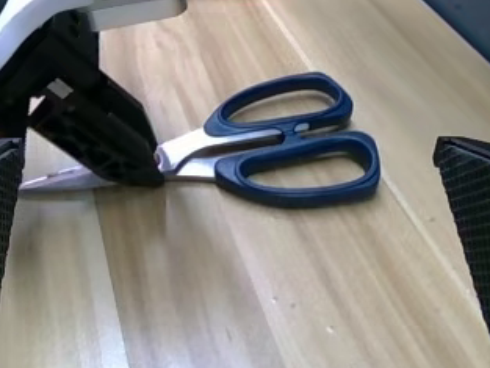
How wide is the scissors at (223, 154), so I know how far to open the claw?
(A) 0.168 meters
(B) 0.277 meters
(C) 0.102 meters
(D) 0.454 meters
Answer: C
